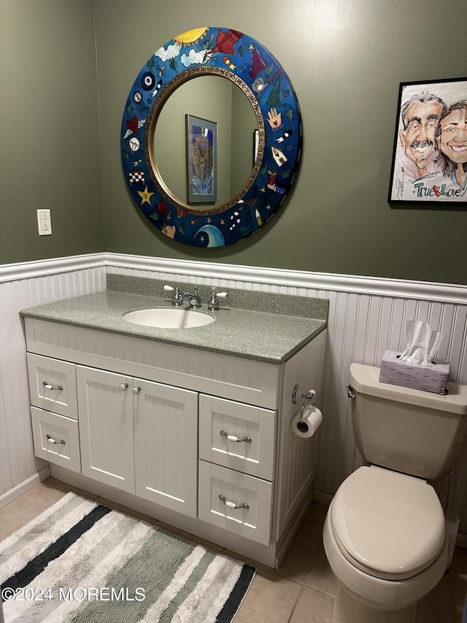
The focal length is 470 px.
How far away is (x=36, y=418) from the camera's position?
2061mm

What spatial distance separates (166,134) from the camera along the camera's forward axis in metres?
2.07

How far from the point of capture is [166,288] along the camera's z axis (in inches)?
81.0

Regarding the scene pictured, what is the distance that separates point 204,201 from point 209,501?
47.9 inches

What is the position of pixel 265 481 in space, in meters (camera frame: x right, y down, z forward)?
(0.11, 0.57, 1.56)

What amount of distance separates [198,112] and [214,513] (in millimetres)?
1598

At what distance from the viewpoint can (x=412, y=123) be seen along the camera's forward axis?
5.30 feet

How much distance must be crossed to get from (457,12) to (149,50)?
4.00 feet

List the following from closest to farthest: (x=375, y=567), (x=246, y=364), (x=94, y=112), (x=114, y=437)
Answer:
(x=375, y=567) → (x=246, y=364) → (x=114, y=437) → (x=94, y=112)

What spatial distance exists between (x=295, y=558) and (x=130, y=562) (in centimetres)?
61

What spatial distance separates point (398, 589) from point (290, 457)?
548 mm

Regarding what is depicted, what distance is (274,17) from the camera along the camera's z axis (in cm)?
175

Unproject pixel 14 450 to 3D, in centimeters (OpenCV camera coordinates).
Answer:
(-95, 60, 202)

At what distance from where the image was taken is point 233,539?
1.74m

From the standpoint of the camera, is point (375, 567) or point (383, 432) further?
point (383, 432)

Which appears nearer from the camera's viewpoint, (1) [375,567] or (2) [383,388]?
(1) [375,567]

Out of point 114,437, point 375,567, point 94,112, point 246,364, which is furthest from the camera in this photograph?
point 94,112

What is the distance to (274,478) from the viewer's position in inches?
61.5

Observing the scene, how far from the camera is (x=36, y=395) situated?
6.66 feet

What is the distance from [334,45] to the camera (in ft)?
5.51

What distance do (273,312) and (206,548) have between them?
0.95 metres

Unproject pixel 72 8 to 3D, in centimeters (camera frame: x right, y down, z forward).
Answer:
(-70, -131, 202)
